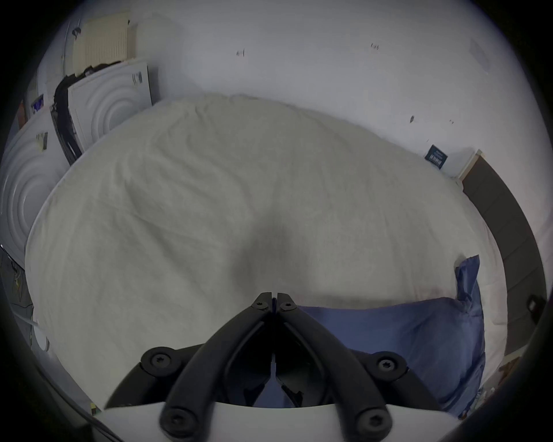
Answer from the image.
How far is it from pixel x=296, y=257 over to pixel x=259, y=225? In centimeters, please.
6.7cm.
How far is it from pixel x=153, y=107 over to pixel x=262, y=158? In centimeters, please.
76.0cm.
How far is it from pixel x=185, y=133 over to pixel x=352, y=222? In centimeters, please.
46.1cm.
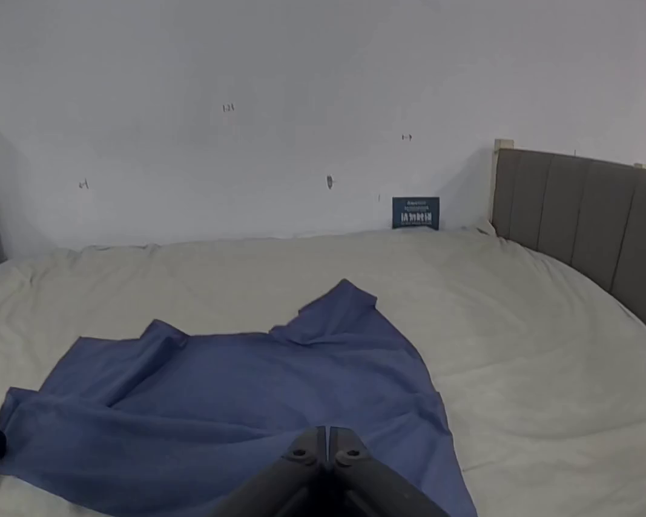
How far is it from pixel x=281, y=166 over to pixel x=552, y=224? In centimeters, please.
86.1cm.
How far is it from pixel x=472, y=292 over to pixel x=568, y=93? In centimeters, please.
108.1cm.
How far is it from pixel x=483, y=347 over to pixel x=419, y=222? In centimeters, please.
79.7cm.
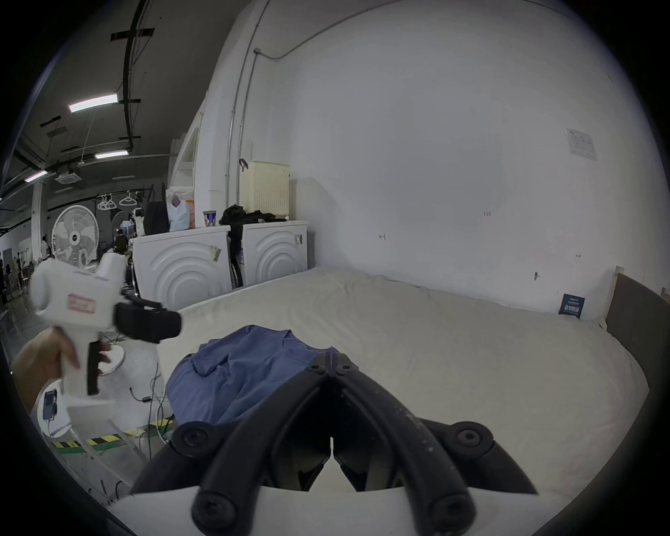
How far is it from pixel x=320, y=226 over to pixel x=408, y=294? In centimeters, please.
95.0cm.
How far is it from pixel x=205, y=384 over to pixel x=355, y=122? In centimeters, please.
166.0cm.
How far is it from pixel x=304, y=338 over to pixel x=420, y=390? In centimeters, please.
36.7cm.
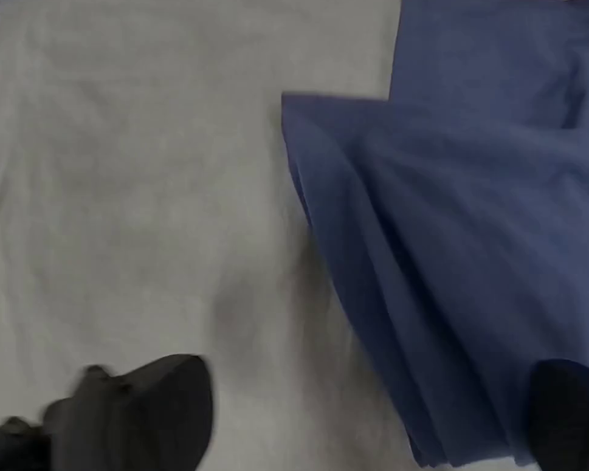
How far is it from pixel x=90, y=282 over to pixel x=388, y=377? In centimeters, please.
15.9cm.
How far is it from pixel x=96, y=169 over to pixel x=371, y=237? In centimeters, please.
17.9cm.
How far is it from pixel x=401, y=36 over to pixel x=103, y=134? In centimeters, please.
21.2cm.
